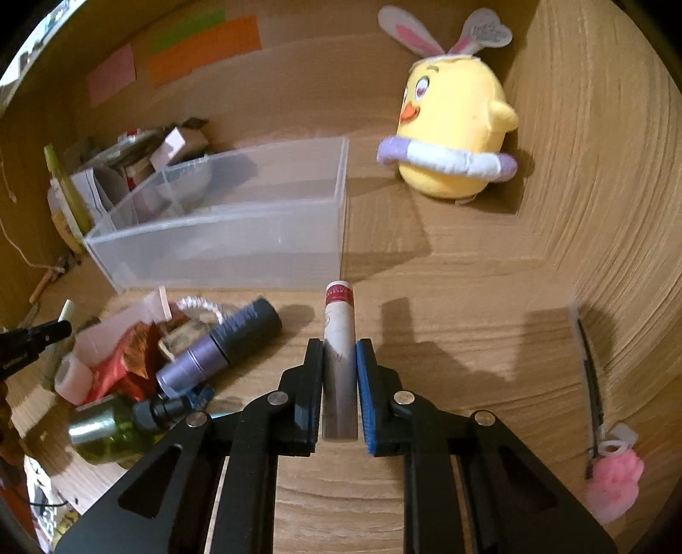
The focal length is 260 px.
- What's the range from the camera to the yellow plush chick at (x=452, y=128) (millimeters)?
- 199 millimeters
- Tell me the distance between the camera and point (x=510, y=375). Give it in millimeters.
- 134 millimeters
- Is point (x=512, y=293) in excess of 100 millimeters from the lens?
- yes
- Who is nearer to the camera, point (x=214, y=207) or point (x=467, y=183)?
- point (x=467, y=183)
- Point (x=380, y=493) is it farther from camera than point (x=508, y=138)?
- no
- Let me know the depth of point (x=401, y=238). Give it in millimeters.
- 240 millimeters
- I want to know how far point (x=401, y=238) is from point (x=512, y=293). Give it in millimeters.
- 113 millimeters
